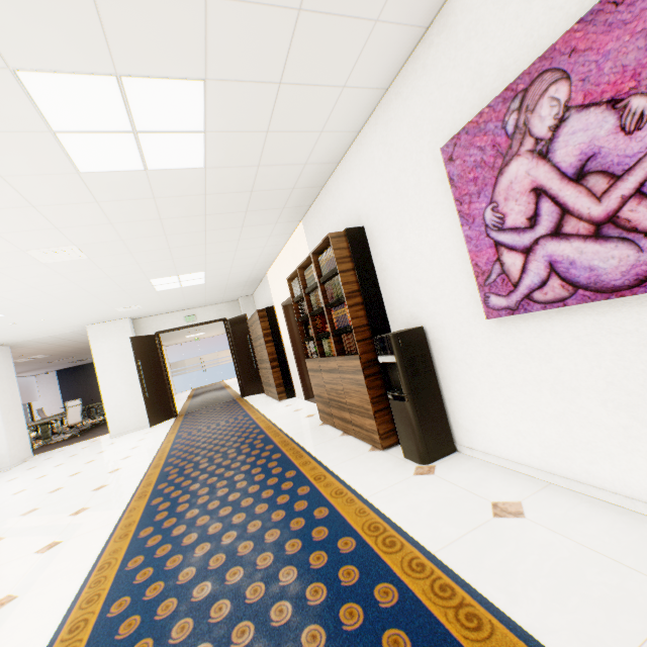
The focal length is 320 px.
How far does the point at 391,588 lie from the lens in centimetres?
150

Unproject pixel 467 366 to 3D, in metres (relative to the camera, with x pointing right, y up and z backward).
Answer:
(1.09, -0.33, -2.45)

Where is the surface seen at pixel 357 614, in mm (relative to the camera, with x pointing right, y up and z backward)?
(148, -1268, -1411)

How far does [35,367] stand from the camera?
14.5 metres

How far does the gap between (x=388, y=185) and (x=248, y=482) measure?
3083 mm

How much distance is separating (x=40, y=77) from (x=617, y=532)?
3780mm

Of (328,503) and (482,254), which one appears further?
(328,503)

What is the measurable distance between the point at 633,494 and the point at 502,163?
6.03 ft

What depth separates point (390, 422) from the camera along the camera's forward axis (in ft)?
10.4

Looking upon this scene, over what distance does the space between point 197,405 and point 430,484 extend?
981cm

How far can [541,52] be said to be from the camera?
5.14 ft

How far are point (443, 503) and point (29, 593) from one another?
2.87 metres

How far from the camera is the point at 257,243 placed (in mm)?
5418

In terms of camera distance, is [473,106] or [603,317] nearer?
[603,317]

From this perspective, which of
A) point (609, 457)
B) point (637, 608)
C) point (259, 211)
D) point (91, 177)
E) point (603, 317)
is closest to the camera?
point (637, 608)

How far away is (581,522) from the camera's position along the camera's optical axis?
1.62 m

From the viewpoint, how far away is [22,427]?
8.37 meters

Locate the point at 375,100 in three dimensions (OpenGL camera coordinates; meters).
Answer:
(0.43, 1.84, -2.67)

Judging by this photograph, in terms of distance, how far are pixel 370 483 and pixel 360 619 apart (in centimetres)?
120

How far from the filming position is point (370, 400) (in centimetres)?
314

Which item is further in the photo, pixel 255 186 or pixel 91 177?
pixel 255 186

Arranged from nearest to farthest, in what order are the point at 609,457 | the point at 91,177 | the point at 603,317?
1. the point at 603,317
2. the point at 609,457
3. the point at 91,177

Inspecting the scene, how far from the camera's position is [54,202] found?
2957mm
